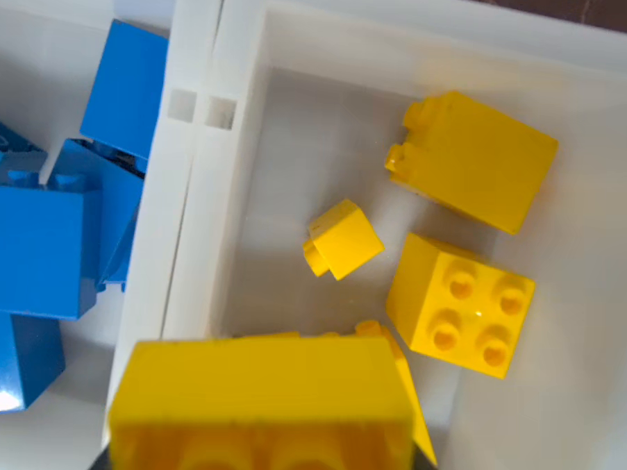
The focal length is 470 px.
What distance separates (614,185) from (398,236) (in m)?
0.076

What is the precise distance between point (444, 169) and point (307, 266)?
0.215 ft

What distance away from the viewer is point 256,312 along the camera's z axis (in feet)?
0.641

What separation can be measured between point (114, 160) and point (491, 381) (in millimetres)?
153

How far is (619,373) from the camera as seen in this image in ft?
0.416

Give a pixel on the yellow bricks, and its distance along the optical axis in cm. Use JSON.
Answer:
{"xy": [472, 160], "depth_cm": 15.9}

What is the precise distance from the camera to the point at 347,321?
0.652 feet

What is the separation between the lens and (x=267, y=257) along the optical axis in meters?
0.192

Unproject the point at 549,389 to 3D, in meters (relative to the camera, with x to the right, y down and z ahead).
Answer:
(0.067, 0.041, 0.150)

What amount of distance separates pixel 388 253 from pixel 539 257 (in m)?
0.053

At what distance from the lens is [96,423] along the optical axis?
188mm

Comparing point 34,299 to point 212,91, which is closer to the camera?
point 212,91

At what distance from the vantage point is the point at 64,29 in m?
0.172

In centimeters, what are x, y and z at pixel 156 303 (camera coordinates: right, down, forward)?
(-4.0, 1.6, 11.5)

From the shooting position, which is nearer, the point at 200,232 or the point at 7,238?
the point at 200,232

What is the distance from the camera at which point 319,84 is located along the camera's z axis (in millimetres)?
181

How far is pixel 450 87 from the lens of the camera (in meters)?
0.152

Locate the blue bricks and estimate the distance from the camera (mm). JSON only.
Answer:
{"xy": [40, 253], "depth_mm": 141}

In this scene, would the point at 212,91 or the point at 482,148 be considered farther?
the point at 482,148
